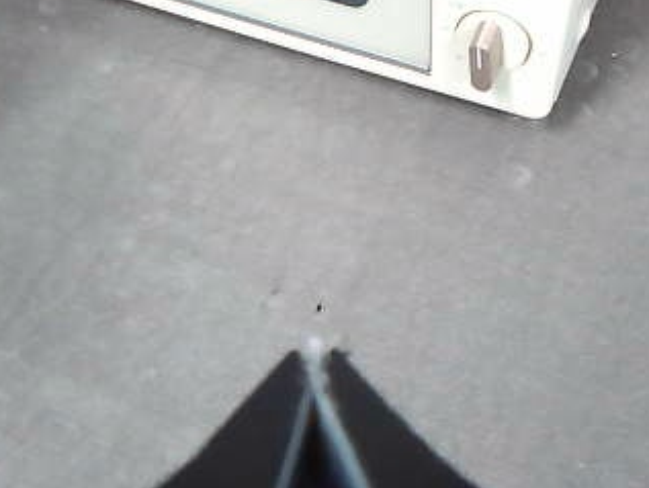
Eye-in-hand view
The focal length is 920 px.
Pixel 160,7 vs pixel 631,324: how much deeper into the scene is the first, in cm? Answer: 9.2
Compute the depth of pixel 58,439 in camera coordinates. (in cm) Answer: 44.0
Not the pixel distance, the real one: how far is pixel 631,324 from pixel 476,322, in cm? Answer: 7.3
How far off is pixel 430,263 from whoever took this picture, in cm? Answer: 47.0
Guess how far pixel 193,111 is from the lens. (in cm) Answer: 53.0
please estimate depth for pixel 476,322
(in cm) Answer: 45.2
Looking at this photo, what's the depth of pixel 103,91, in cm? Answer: 54.2
